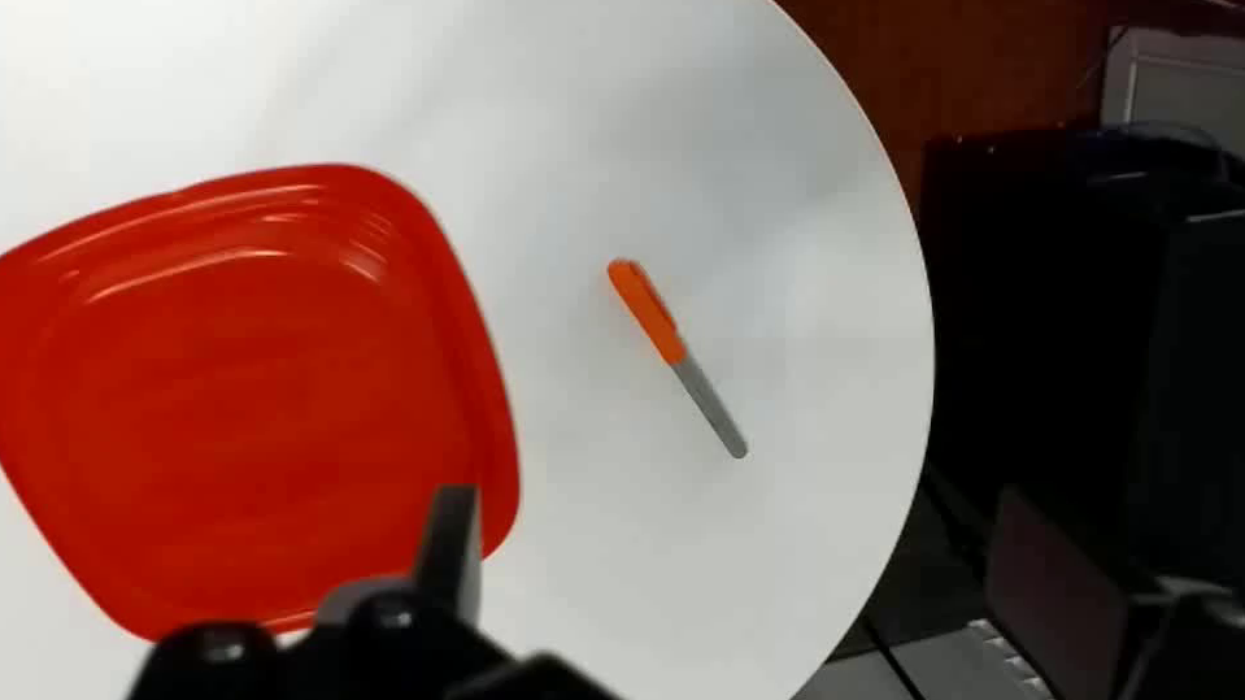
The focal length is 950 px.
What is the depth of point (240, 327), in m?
0.465
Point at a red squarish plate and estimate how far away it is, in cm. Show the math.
Position in the image: (234, 396)
Edges: (16, 492), (478, 309)
Size in pixels = √((478 − 16)² + (492 − 309)²) = 497 px
Actual size ≈ 25.3 cm
Depth = focal length × actual size ÷ size in pixels = 950 × 25.3 ÷ 497 = 48.4 cm
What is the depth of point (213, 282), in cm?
45.4
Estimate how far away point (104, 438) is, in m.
0.479
